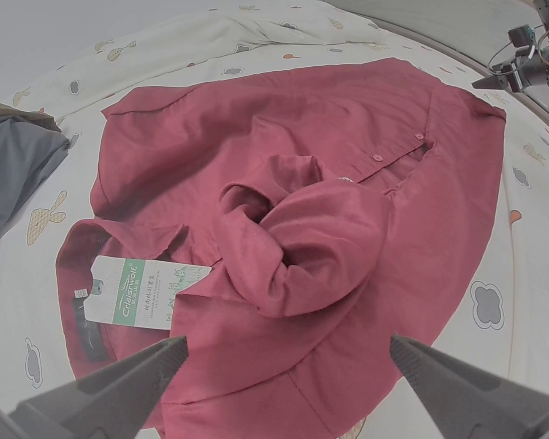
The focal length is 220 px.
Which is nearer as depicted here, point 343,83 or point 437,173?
point 437,173

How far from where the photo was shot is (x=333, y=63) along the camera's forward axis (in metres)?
0.417

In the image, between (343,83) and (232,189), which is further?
(343,83)

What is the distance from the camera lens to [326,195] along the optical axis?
0.132 m

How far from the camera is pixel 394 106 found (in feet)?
0.984

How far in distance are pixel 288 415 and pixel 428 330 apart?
0.111 m

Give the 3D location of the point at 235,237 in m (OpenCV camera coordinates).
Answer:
(-0.020, 0.009, 0.112)

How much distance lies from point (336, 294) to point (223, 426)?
107 millimetres

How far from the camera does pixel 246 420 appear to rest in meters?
0.101

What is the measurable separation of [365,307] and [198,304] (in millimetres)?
113

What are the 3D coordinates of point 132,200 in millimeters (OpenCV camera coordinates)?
(-140, -20, 195)

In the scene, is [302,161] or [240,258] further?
[302,161]

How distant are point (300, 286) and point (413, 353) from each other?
5.8cm

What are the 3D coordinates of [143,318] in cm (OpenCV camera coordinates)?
(-8.8, 6.5, 12.5)

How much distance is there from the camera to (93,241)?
16.6cm

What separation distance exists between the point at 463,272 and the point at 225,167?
0.818 ft

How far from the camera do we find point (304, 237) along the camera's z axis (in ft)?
0.390

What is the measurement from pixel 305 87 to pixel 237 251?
299mm

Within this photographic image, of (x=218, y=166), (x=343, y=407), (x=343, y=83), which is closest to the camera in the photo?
(x=343, y=407)

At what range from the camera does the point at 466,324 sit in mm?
130

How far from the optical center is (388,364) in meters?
0.114

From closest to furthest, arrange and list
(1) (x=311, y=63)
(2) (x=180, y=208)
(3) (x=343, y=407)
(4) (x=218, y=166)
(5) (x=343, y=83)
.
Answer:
(3) (x=343, y=407)
(2) (x=180, y=208)
(4) (x=218, y=166)
(5) (x=343, y=83)
(1) (x=311, y=63)

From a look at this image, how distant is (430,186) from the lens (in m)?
0.195
